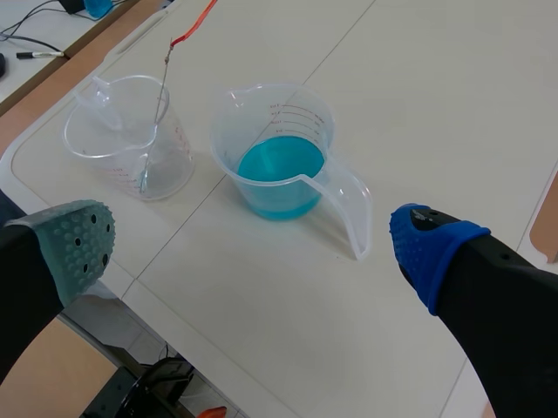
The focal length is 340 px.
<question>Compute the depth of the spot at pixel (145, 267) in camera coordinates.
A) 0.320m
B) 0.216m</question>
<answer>A) 0.320m</answer>
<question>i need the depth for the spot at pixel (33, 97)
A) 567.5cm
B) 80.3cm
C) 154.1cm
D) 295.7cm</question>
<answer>B) 80.3cm</answer>
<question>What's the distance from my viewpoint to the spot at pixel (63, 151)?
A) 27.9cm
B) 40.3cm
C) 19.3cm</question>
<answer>B) 40.3cm</answer>
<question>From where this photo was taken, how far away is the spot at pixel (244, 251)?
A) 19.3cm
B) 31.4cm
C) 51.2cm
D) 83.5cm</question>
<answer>B) 31.4cm</answer>
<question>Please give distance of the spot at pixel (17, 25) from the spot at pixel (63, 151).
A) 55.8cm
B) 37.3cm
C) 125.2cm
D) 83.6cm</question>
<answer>D) 83.6cm</answer>
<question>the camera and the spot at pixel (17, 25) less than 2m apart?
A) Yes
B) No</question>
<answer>A) Yes</answer>
